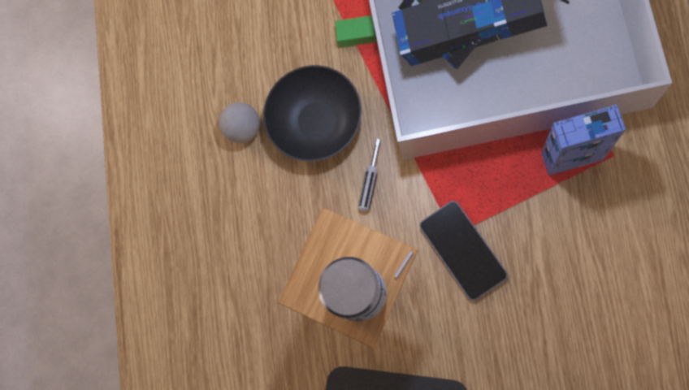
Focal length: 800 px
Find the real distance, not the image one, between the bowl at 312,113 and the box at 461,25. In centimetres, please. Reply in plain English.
I get 29 centimeters.
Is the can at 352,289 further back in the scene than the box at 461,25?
No
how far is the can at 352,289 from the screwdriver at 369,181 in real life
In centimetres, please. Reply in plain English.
Approximately 36 centimeters.
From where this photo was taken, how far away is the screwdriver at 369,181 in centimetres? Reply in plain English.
Depth: 128 centimeters.
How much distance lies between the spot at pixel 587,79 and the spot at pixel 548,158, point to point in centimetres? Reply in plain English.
Somewhere around 16 centimeters.
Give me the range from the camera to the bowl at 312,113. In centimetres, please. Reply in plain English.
134 centimeters or so.
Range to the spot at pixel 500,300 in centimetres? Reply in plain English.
That's 124 centimeters.
